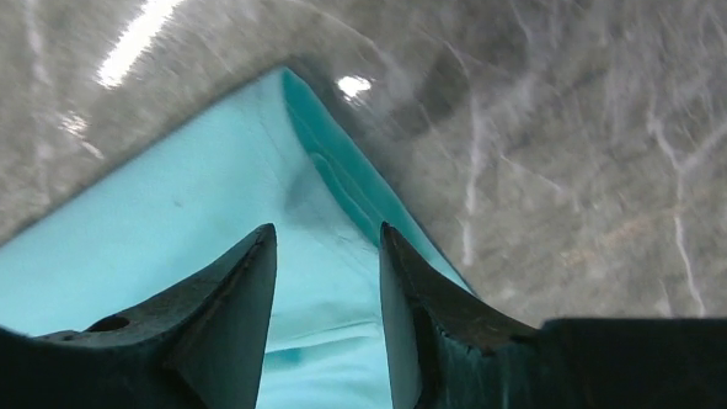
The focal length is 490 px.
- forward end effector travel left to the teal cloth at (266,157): 32 mm
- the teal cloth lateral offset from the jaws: 22 mm left
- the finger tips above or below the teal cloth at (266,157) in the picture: below
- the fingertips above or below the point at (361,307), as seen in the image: above
